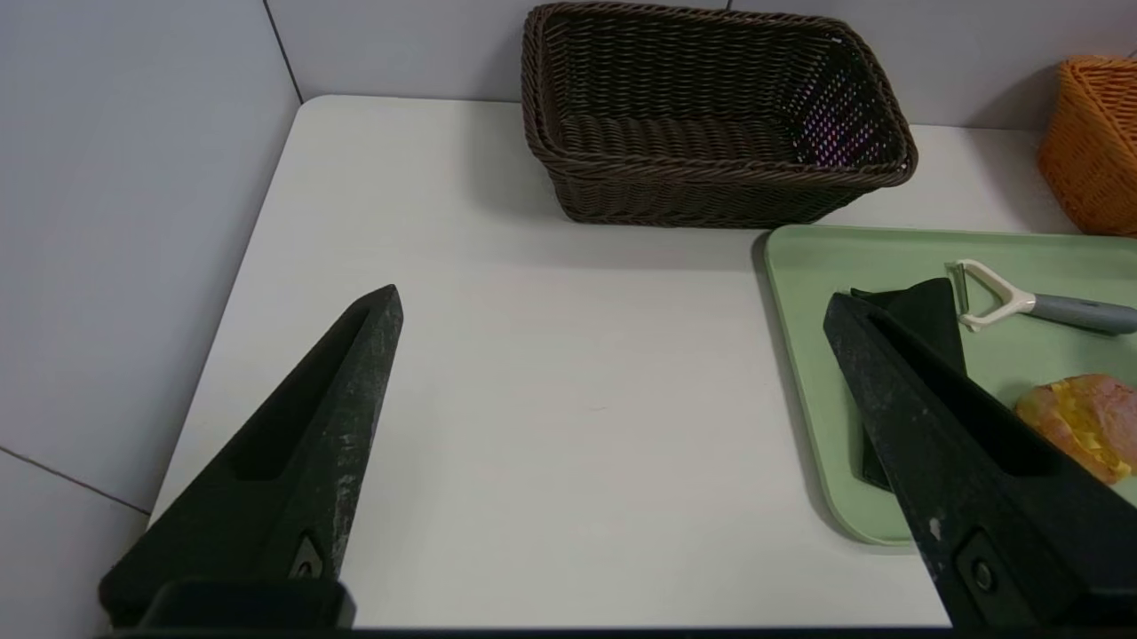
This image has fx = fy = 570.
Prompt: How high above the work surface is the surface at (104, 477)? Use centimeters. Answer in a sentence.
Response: It's 3.2 cm up.

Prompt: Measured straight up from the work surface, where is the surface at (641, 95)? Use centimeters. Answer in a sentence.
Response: It's 3.4 cm up.

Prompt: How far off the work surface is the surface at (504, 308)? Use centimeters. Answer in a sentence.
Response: Its height is 0.0 cm.

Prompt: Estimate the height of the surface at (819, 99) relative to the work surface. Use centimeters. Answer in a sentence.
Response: Its height is 5.7 cm.

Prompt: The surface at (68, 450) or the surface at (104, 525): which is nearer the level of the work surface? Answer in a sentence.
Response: It's the surface at (104, 525).

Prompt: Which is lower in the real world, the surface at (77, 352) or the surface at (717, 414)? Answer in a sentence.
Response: It's the surface at (717, 414).

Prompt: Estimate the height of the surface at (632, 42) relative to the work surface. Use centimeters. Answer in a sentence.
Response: Its height is 8.4 cm.

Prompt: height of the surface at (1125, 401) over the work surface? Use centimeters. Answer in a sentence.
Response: It's 6.0 cm up.

